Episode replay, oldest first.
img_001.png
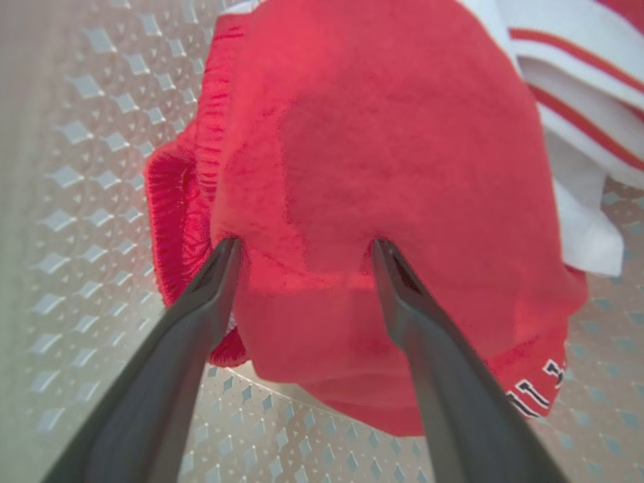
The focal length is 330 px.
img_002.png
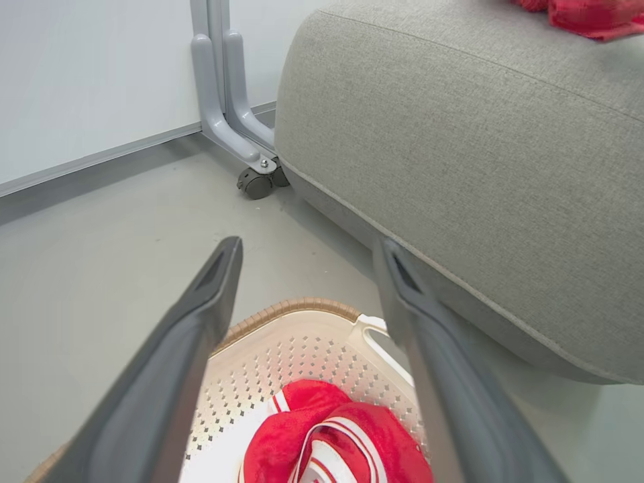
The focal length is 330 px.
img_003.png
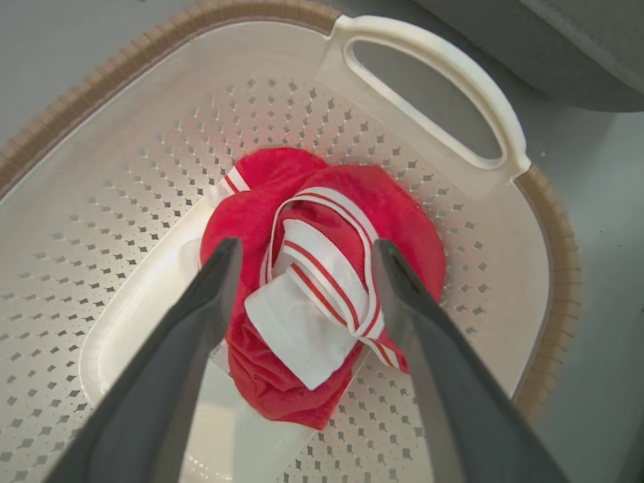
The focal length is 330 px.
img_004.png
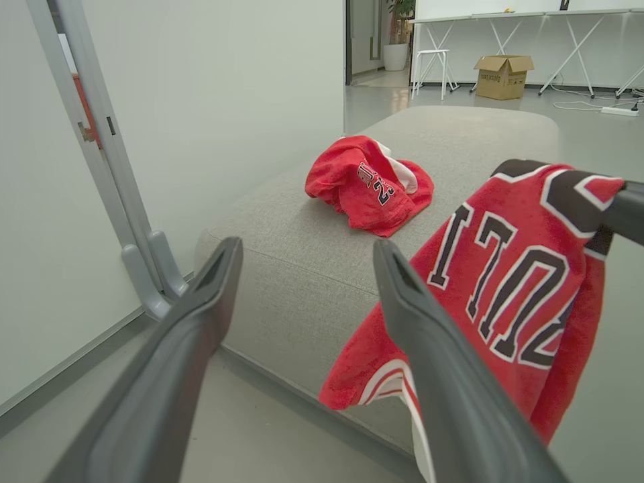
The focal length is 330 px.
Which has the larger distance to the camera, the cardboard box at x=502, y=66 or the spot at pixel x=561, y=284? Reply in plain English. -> Farther: the cardboard box at x=502, y=66
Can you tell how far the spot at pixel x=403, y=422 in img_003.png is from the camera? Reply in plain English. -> Roughly 21.2cm from the viewpoint.
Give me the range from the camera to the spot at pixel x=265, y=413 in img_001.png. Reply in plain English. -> 17.4cm.
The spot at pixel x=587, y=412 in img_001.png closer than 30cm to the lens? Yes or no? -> yes
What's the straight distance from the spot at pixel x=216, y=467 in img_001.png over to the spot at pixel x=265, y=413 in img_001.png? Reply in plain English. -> Straight line: 4.2cm.
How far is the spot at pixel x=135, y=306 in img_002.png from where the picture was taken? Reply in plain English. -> The camera is 43.0cm from the spot at pixel x=135, y=306 in img_002.png.
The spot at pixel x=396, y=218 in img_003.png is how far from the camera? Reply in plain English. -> It's roughly 22.0cm from the lens.
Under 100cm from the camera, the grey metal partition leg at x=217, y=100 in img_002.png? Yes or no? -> yes
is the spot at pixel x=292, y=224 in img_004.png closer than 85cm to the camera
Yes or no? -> yes
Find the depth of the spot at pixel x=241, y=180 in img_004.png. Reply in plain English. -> It's 93.6cm away.
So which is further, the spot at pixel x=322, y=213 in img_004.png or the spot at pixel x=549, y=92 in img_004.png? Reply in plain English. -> The spot at pixel x=549, y=92 in img_004.png lies farther out.
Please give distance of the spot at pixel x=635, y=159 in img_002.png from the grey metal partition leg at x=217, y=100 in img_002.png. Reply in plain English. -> ~61.6cm
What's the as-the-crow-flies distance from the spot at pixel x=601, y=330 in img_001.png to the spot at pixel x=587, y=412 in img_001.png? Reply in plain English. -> Just about 4.0cm.
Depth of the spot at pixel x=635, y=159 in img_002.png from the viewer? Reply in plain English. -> Approximately 25.2cm.
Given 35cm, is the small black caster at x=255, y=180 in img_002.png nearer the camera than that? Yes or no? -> no
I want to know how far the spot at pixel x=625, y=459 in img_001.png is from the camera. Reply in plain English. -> I'd say 14.5cm.
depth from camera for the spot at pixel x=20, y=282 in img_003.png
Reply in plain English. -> 14.4cm or so.
